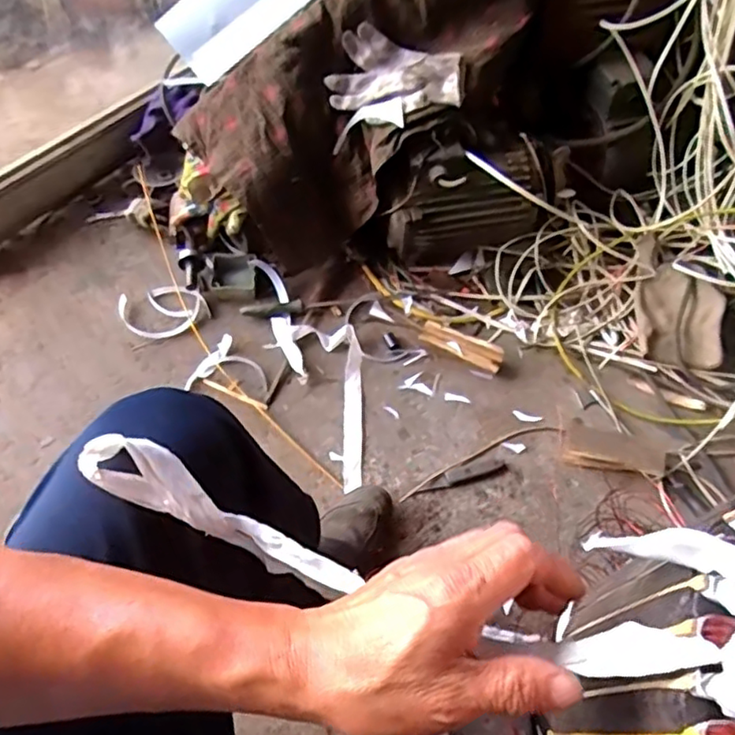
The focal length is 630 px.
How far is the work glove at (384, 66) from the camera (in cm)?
89.0
